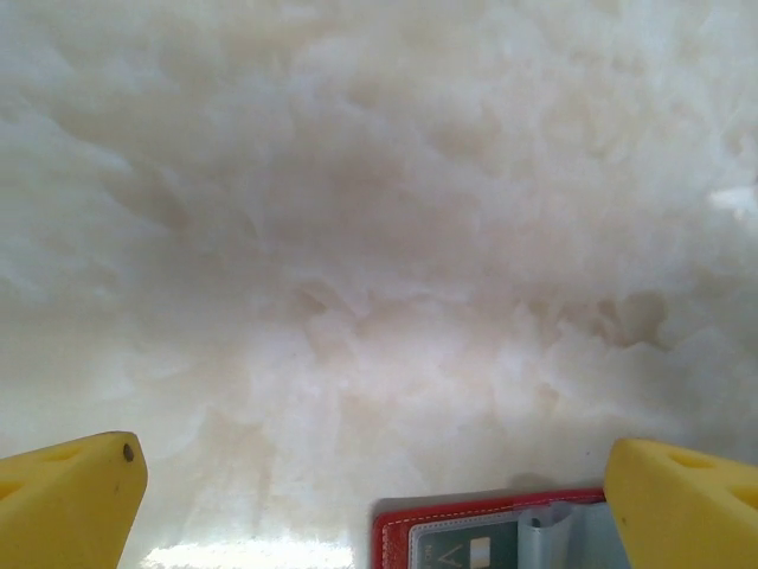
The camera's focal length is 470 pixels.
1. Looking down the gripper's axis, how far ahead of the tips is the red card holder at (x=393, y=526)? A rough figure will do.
approximately 5cm
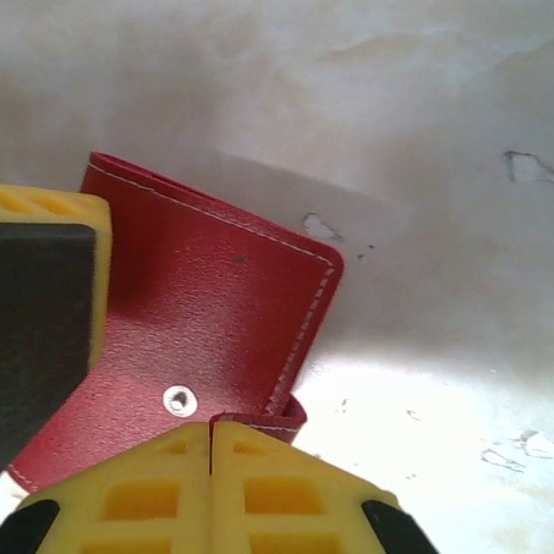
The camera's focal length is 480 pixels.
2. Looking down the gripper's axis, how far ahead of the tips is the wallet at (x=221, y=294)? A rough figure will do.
approximately 5cm
